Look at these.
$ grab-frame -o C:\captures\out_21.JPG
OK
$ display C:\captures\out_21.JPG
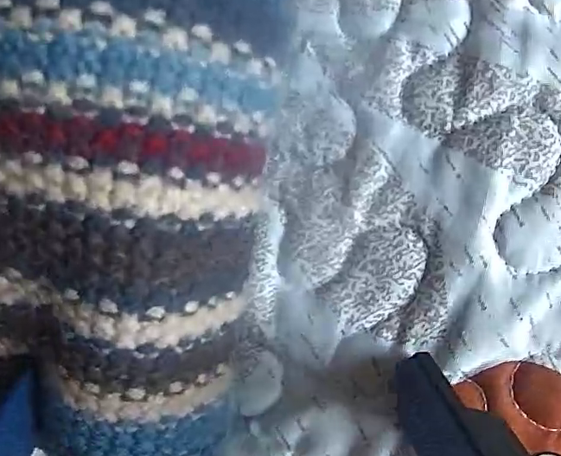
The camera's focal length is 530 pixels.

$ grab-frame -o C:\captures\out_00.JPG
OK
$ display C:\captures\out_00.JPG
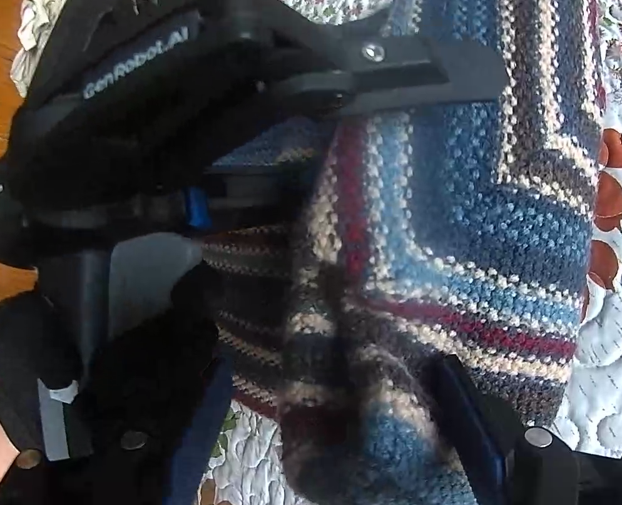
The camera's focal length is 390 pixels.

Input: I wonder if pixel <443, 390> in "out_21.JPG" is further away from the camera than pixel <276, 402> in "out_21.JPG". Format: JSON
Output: {"answer": false}
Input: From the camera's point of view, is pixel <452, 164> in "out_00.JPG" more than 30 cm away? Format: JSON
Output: {"answer": false}
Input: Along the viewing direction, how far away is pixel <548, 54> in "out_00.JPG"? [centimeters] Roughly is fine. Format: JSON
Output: {"answer_cm": 10}
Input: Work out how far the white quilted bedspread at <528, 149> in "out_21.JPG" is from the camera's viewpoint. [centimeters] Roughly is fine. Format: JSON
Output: {"answer_cm": 11}
